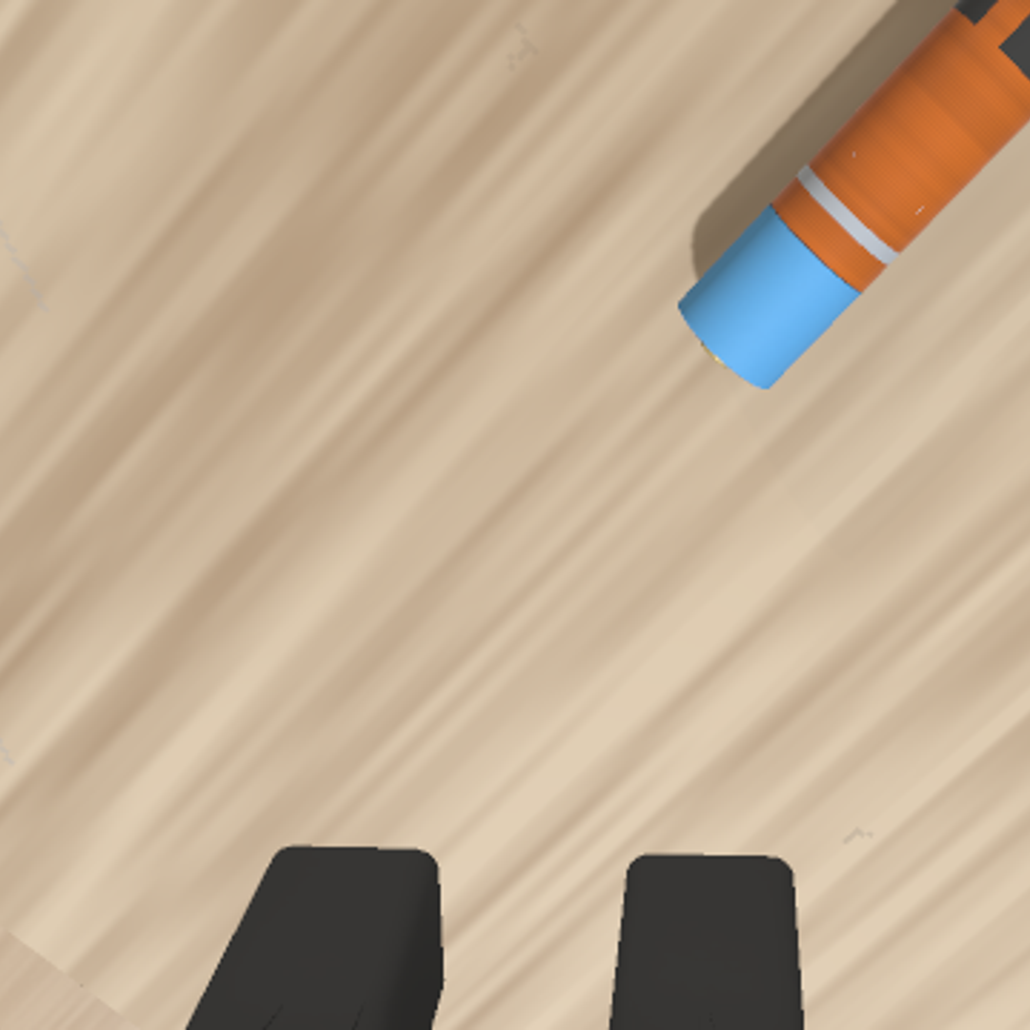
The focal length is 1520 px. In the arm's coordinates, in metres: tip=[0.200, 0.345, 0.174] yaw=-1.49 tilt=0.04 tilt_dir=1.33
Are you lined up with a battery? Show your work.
Battery: pixel (879, 181)
Spot straight below the gripper: (672, 435)
Gap right in the picture ~ 0.022 m
Gap up in the picture ~ 0.033 m
Picture right, in the arm's axes = (cos(yaw), sin(yaw)) = (cos(-1.49), sin(-1.49)) = (0.081, -0.997)
Picture up, in the arm's axes = (-sin(yaw), cos(yaw)) = (0.997, 0.081)
Move = gap right * picture right + gap up * picture up = 0.022 * (0.081, -0.997) + 0.033 * (0.997, 0.081) = (0.035, -0.019) m
Goal = tip + move = (0.200, 0.345) + (0.035, -0.019) = (0.235, 0.326) m
Distance to move = sqrt(0.035**2 + (-0.019)**2) = 0.040 m
Lined up (within 0.02 m)? 0.040 >= 0.02, so no
